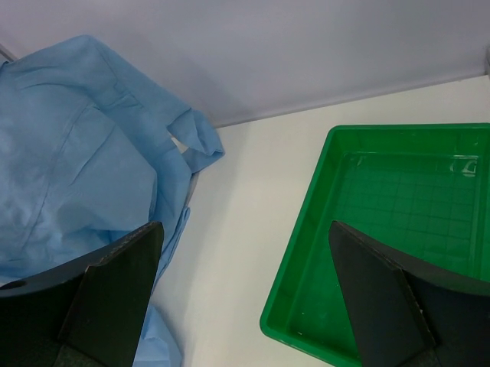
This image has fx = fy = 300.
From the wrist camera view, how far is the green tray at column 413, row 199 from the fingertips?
0.410 meters
